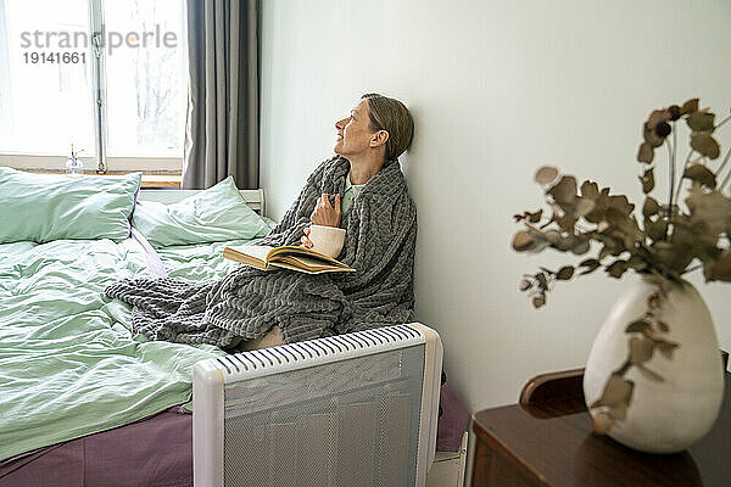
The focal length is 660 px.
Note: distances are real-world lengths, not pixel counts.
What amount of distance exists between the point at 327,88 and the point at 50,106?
2036 mm

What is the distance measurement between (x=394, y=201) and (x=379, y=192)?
0.05m

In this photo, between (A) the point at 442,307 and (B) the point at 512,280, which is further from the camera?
(A) the point at 442,307

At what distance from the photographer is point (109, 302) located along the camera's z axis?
6.70 feet

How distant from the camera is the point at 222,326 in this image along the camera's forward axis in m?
1.72

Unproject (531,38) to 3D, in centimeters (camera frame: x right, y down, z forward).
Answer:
(35, -43, 140)

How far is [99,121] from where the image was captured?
3.74 meters

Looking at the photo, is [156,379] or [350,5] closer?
[156,379]

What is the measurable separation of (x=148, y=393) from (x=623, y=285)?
1.01 m

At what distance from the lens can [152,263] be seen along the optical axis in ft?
8.23

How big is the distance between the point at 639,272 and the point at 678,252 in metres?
0.07

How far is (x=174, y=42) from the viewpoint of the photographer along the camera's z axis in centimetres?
380

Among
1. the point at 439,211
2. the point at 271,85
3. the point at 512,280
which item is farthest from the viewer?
the point at 271,85

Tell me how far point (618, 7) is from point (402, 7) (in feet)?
2.94

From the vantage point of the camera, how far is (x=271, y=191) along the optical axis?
11.3 feet

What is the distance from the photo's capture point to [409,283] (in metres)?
1.86

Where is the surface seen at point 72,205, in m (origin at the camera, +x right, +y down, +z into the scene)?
(-1.28, -0.17, 2.89)

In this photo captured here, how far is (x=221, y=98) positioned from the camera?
11.6 feet

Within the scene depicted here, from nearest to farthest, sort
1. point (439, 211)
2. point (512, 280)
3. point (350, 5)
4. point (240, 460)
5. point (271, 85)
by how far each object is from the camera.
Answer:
point (240, 460) < point (512, 280) < point (439, 211) < point (350, 5) < point (271, 85)

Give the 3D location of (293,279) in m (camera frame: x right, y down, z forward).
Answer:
(-0.18, 0.09, 1.67)

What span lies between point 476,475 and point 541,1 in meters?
0.98

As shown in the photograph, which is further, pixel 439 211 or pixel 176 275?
pixel 176 275

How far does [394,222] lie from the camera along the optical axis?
184cm
